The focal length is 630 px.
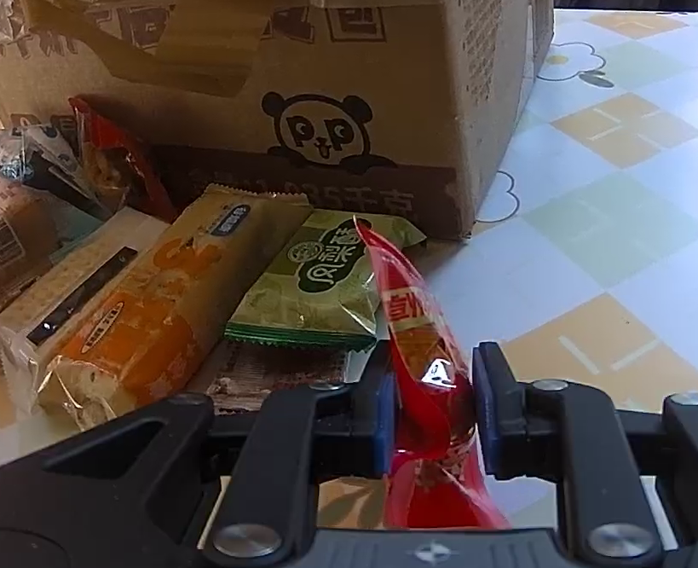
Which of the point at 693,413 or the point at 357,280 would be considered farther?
the point at 357,280

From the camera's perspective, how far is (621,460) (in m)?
0.07

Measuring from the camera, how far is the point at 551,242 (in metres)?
0.23

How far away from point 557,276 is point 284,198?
107 millimetres

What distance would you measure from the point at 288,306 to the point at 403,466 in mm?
92

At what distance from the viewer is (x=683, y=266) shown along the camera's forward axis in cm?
20.6

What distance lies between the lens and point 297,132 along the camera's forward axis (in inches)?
9.41

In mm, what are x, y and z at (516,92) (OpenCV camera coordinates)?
(78, -89, 282)

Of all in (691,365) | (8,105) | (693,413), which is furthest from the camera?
(8,105)

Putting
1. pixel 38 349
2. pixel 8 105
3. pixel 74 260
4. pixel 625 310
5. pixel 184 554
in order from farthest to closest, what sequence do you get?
pixel 8 105, pixel 74 260, pixel 38 349, pixel 625 310, pixel 184 554

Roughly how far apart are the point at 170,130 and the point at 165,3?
0.208ft

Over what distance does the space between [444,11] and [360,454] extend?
0.14 metres

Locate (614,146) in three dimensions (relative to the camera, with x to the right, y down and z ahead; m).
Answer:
(0.122, -0.063, 0.272)

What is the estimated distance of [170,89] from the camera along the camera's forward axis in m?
0.25

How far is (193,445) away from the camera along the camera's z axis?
85 mm

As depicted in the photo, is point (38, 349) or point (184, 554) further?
point (38, 349)

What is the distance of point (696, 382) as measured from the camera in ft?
0.56

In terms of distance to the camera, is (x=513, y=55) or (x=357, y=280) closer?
(x=357, y=280)

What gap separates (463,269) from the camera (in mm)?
233

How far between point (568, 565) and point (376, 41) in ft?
0.59

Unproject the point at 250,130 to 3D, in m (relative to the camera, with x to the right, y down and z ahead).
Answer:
(-0.040, -0.060, 0.249)

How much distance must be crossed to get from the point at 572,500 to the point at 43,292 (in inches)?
9.39

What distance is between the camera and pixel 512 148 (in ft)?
0.94
